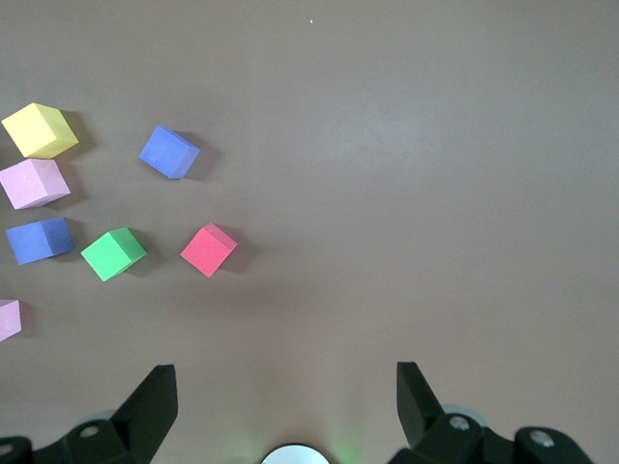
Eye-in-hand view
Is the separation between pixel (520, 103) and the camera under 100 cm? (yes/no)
yes
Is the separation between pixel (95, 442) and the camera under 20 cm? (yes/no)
yes
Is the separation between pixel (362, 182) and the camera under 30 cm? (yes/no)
no
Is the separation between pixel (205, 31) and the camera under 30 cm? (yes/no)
no
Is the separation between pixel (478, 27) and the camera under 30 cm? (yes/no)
no
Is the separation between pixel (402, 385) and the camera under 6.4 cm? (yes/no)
no
